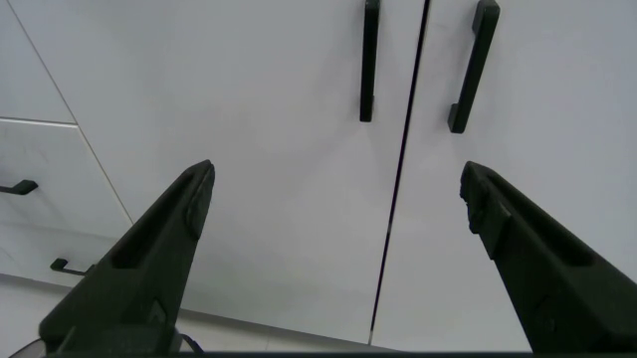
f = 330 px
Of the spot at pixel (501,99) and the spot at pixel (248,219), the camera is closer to the spot at pixel (501,99).
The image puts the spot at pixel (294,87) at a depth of 32.0 centimeters.
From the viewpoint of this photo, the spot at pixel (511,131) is 29.2 centimeters away.
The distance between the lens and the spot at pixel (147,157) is 43.1 centimeters.
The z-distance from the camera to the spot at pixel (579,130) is 27.8 centimeters.
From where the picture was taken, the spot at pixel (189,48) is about 32.3 centimeters away.
